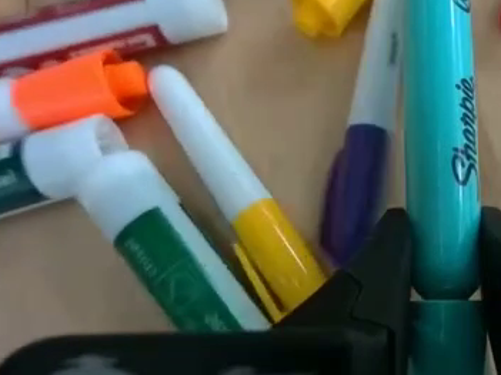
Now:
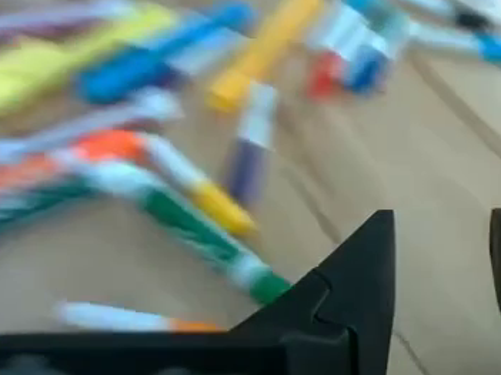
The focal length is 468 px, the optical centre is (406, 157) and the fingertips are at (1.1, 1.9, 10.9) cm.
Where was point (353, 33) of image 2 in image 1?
out of view
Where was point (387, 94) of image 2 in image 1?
out of view
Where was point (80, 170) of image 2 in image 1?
[22, 145]
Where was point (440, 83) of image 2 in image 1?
out of view
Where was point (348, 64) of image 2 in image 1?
out of view
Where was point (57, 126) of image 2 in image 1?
out of view
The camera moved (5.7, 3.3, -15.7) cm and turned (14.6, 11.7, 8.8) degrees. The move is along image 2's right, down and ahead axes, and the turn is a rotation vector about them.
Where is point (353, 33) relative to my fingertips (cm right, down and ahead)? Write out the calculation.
Match in image 1: out of view, so can't triangulate
Depth by eye ~ 33.9 cm
Right of the camera = (x - centre x) * depth / focal length = (353 - 406) * 33.9 / 468 = -3.8 cm
Down from the camera = (y - centre y) * depth / focal length = (33 - 157) * 33.9 / 468 = -9.0 cm
From the fingertips = (right, down, depth) - fingertips = (-3.8, -9.0, 33.9) - (1.1, 1.9, 10.9) = (-4.9, -10.9, 23.0) cm
Is that point where the fingertips would close? no
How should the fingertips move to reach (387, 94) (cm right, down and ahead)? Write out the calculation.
Match in image 1: out of view, so can't triangulate
Depth by eye ~ 32.2 cm
Right of the camera = (x - centre x) * depth / focal length = (387 - 406) * 32.2 / 468 = -1.3 cm
Down from the camera = (y - centre y) * depth / focal length = (94 - 157) * 32.2 / 468 = -4.3 cm
From the fingertips = (right, down, depth) - fingertips = (-1.3, -4.3, 32.2) - (1.1, 1.9, 10.9) = (-2.4, -6.2, 21.3) cm
Is that point where the fingertips would close? no
